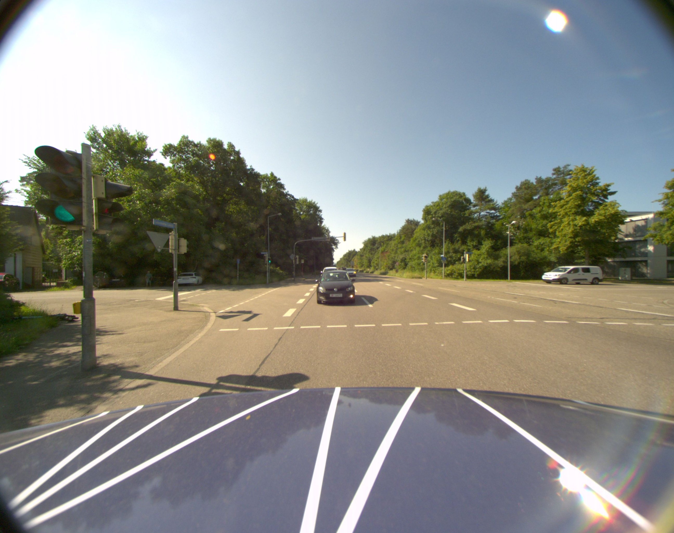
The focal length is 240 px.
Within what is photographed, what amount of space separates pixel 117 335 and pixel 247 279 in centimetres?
2267

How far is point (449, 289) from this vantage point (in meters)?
17.9

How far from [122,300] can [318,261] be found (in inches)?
2396

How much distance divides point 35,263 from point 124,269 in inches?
407

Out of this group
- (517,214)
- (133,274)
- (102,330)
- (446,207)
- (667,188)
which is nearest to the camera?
(102,330)

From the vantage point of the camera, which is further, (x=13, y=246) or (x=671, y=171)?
(x=671, y=171)

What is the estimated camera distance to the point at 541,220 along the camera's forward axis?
1226 inches

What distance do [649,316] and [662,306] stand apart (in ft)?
15.9

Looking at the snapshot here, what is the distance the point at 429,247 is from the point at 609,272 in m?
29.7

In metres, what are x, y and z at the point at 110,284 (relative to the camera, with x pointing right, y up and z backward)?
(-19.92, -1.35, -20.69)

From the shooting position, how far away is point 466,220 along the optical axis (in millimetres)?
45132

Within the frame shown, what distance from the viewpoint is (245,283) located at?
25.7m

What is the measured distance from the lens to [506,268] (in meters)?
32.9

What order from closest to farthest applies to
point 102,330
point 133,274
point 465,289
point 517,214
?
point 102,330, point 465,289, point 133,274, point 517,214

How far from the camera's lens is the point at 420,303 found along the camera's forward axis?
10.3 metres

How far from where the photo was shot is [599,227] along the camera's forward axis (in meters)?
24.9

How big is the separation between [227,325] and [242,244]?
3561 cm

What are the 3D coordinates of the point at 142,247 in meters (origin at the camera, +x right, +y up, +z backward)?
(-17.73, 1.93, -21.47)

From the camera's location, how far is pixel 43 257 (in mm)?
27205

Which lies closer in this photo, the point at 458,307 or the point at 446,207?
the point at 458,307

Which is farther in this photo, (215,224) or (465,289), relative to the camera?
(215,224)

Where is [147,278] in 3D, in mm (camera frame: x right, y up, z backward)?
(-19055, -897, -23625)

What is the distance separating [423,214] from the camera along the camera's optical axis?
47.0 m
